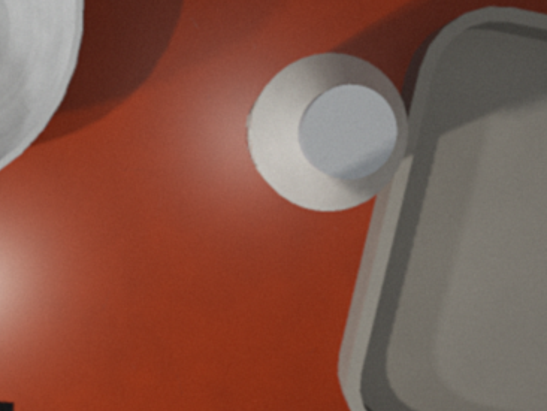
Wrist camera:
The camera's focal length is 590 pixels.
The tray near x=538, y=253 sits 32.8 centimetres from the camera.
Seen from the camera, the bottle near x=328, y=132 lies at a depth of 19.1 centimetres.
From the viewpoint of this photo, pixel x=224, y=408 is 32.9 centimetres away.
